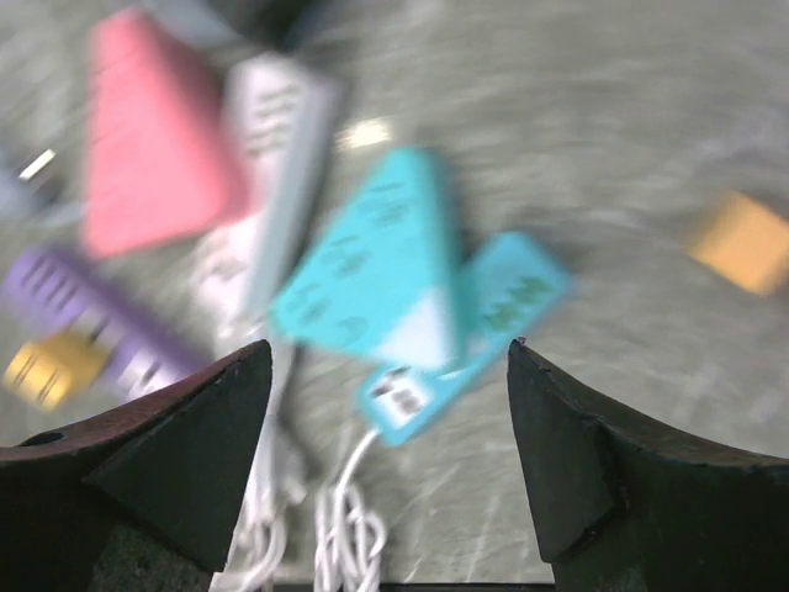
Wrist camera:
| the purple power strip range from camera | 34.9 cm. |
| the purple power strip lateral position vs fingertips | 25.1 cm left. |
